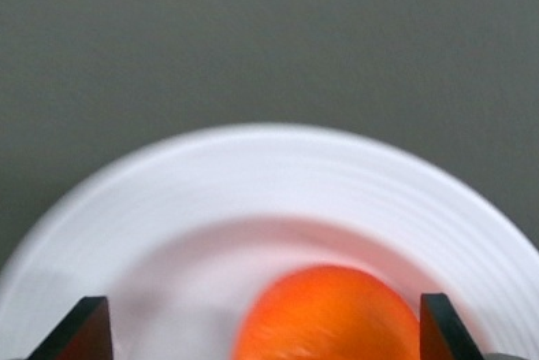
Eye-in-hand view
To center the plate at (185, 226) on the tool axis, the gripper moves 3.3 cm left and 2.3 cm up.
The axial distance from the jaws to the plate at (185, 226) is 3.6 cm.
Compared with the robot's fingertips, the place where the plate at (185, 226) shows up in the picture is higher.
